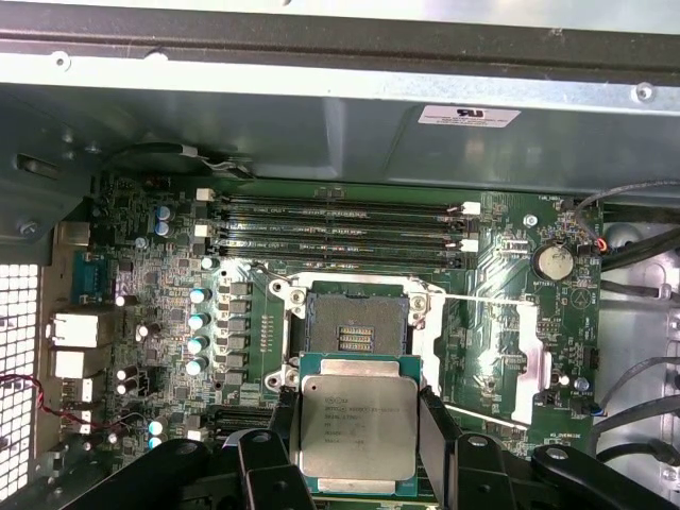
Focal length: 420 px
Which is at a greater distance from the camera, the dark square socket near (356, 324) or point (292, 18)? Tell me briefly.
My answer is the dark square socket near (356, 324).

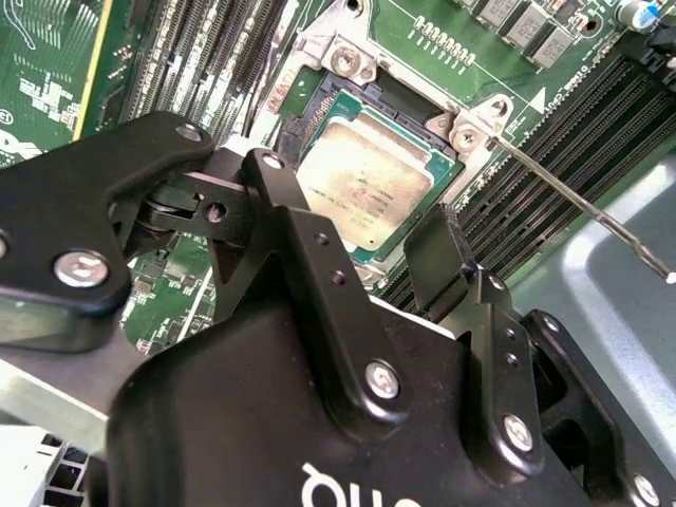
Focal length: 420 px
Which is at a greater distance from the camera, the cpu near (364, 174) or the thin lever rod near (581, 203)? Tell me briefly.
My answer is the cpu.

